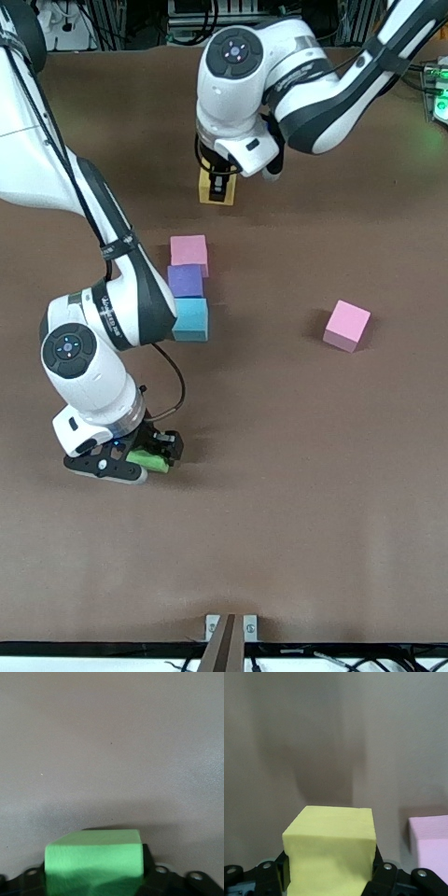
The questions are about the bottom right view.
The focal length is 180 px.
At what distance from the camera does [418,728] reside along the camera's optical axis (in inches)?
8.65

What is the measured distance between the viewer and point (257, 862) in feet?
1.066

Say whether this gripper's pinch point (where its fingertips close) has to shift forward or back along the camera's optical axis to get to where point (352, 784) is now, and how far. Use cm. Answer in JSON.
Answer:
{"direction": "forward", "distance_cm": 9.1}

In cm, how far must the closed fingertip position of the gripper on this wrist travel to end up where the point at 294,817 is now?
13.9

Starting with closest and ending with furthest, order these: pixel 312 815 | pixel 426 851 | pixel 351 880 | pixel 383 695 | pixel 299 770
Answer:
pixel 351 880
pixel 312 815
pixel 426 851
pixel 383 695
pixel 299 770

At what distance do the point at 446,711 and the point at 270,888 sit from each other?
9.66 inches

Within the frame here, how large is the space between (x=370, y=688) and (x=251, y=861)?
0.339m

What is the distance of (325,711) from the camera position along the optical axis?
239mm

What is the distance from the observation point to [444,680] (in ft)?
0.663

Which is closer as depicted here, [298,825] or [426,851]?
[298,825]

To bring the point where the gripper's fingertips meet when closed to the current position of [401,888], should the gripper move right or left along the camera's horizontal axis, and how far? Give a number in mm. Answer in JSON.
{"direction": "right", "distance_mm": 40}

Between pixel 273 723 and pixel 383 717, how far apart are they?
0.151 meters

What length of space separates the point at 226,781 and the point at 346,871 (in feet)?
0.857

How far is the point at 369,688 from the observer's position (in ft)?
0.726

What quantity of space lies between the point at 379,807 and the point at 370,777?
0.147ft

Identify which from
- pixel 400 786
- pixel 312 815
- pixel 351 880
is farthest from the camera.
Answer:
pixel 400 786

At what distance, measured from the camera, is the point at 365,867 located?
0.390 feet

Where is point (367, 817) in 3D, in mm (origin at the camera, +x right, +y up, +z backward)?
(26, -27, -145)

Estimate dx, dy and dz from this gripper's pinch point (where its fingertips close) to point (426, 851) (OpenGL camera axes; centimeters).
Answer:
(10.3, -1.2, -3.2)

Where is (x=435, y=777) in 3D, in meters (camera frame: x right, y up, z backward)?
(0.129, 0.008, -0.229)

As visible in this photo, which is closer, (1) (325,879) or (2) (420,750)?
(1) (325,879)

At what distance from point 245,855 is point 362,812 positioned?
0.270 m

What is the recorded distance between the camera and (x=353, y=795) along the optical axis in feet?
0.848

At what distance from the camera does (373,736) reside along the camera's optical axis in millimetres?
234

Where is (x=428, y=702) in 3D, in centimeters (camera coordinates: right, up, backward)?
(11.0, 9.8, -21.1)

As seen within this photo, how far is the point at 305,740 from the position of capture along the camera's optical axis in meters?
0.254

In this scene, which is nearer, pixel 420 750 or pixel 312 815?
pixel 312 815
